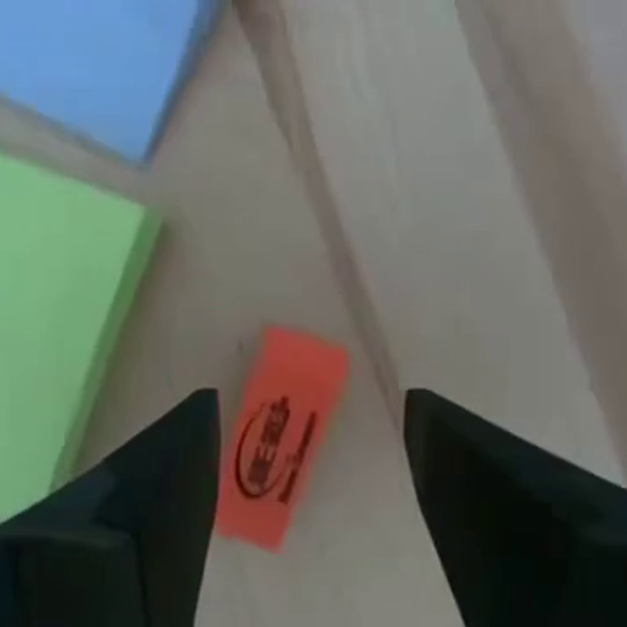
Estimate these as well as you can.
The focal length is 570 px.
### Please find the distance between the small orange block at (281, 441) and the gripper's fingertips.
~22 mm

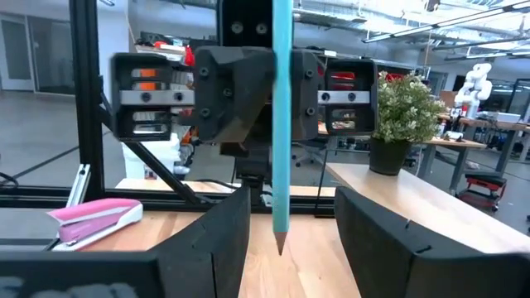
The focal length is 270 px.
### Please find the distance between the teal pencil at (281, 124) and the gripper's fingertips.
~29 mm

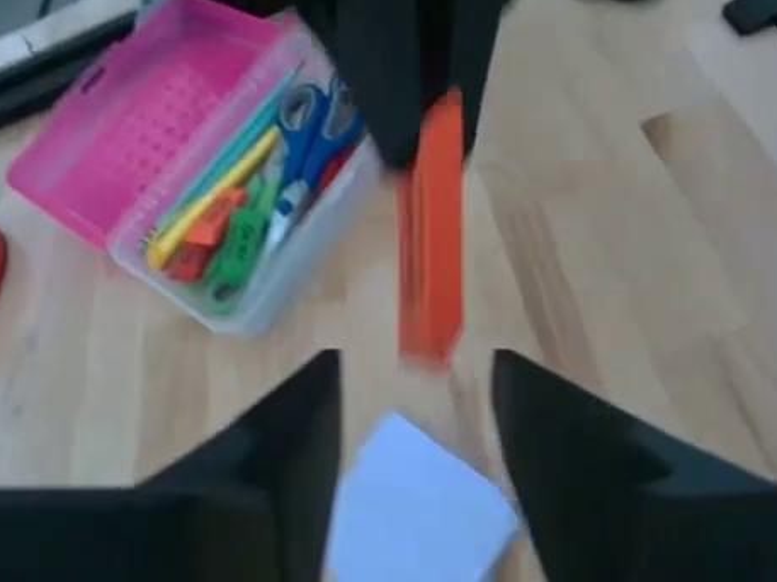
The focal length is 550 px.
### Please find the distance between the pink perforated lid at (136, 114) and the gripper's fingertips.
~427 mm

